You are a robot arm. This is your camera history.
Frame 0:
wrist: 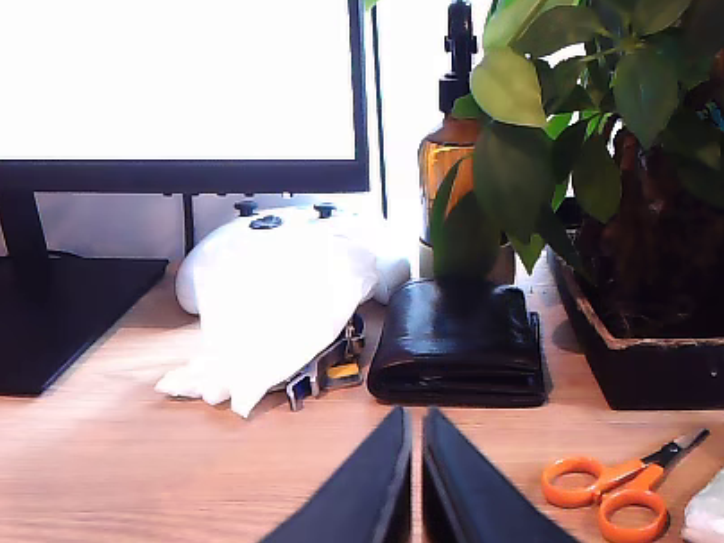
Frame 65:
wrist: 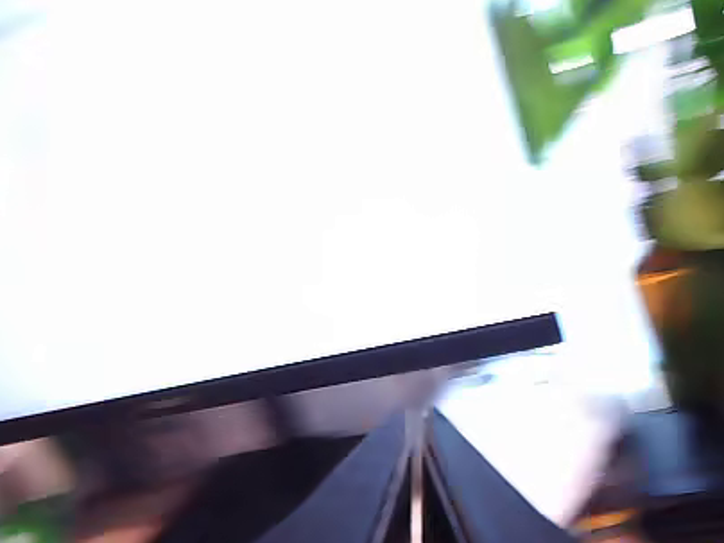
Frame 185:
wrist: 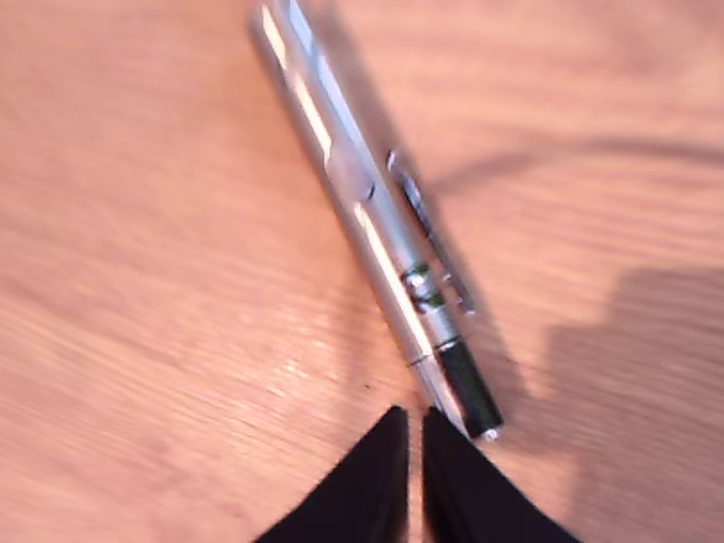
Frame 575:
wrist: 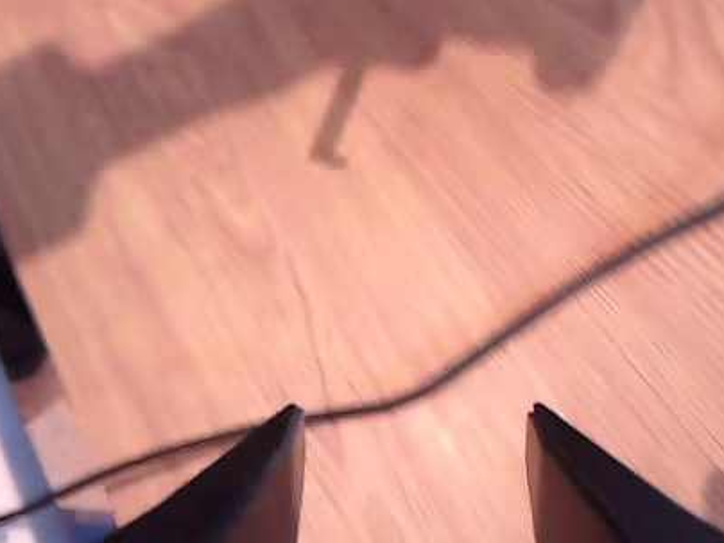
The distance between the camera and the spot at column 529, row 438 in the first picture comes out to 41.2 cm.
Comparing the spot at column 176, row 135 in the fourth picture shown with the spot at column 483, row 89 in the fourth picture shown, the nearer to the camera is the spot at column 483, row 89 in the fourth picture shown.
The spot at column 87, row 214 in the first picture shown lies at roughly 63.2 cm from the camera.
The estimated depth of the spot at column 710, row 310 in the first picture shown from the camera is 44.1 cm.
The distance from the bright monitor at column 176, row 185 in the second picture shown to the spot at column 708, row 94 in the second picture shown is 30.6 cm.
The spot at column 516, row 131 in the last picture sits 31.0 cm from the camera.
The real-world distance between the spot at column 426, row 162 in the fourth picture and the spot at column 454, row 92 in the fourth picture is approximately 3.1 cm.
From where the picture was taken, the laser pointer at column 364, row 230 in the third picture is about 18.4 cm away.
